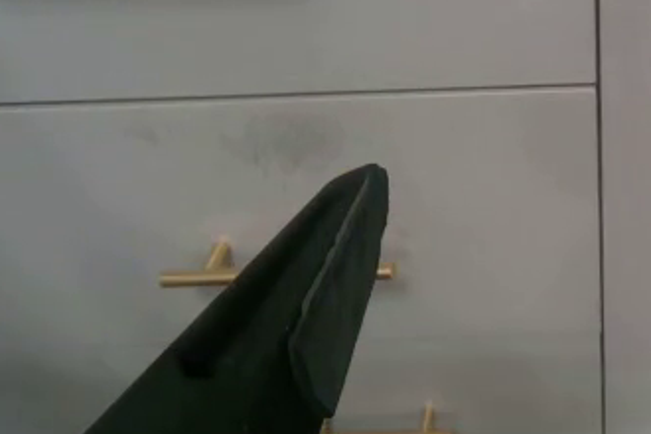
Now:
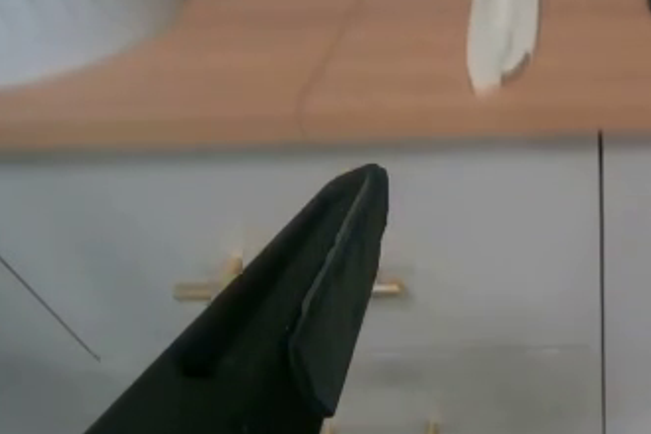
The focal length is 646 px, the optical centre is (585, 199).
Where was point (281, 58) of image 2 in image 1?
out of view
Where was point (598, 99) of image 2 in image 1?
out of view
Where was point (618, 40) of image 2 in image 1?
out of view
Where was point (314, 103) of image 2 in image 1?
out of view
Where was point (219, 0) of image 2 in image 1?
out of view
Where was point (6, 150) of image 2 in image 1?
out of view
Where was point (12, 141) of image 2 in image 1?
out of view
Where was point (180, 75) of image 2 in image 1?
out of view
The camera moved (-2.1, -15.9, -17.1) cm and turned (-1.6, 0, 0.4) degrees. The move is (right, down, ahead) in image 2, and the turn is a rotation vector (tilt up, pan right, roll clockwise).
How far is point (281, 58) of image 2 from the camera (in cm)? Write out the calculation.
In image 1: out of view, so can't triangulate
Depth: about 38.2 cm
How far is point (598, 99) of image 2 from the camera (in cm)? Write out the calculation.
In image 1: out of view, so can't triangulate
Depth: about 34.6 cm
